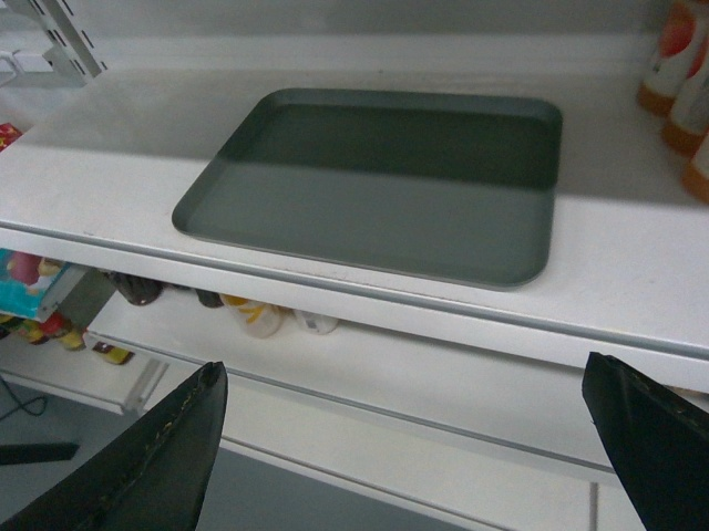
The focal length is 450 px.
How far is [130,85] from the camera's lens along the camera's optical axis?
0.68 meters

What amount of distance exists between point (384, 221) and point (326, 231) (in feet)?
0.18

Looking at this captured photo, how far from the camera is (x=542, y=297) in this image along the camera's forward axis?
0.34 meters

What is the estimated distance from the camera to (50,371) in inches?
40.71

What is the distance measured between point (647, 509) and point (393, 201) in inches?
14.01

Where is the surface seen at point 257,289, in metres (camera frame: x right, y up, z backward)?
(-0.096, -0.013, -0.400)

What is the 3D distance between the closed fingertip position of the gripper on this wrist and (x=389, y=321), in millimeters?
264

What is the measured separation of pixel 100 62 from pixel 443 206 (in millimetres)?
662

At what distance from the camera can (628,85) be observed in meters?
0.48

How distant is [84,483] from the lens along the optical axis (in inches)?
2.53

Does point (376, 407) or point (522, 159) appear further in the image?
point (376, 407)

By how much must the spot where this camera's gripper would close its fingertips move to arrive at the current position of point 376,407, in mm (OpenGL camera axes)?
(8, -159, -507)

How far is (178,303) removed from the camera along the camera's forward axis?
2.541 ft

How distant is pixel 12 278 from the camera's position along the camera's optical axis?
77.5 cm

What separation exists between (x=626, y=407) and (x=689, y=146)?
0.42 m

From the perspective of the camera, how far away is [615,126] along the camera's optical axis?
45.1 centimetres

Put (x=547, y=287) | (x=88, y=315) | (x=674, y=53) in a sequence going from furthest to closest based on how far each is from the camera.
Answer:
1. (x=88, y=315)
2. (x=674, y=53)
3. (x=547, y=287)

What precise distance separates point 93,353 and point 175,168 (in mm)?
741

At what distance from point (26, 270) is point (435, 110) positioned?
0.76 metres

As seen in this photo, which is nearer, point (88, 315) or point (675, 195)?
point (675, 195)

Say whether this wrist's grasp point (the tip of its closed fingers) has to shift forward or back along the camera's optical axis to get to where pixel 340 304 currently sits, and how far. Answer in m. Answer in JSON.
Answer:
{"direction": "forward", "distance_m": 0.272}

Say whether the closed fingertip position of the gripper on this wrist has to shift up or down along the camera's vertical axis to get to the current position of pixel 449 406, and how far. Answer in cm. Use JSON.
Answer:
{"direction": "down", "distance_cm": 15.2}

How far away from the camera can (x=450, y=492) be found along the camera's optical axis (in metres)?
0.72

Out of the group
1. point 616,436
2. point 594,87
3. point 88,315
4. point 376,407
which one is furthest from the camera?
point 88,315

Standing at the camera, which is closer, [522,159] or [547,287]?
[547,287]

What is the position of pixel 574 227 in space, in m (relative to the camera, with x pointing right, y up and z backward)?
(0.178, 0.041, -0.376)

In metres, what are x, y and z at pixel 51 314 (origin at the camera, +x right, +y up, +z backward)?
(-0.590, -0.074, -0.832)
